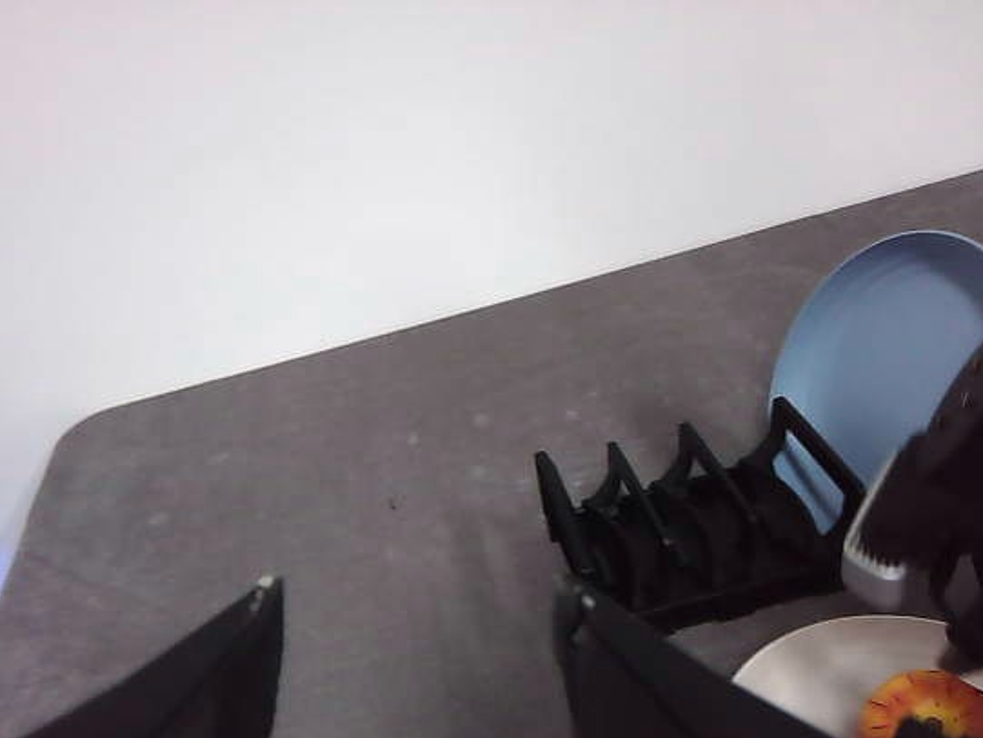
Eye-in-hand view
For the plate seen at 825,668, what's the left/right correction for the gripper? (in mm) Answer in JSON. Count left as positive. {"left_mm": -231}
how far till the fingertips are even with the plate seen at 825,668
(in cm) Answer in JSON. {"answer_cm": 28}
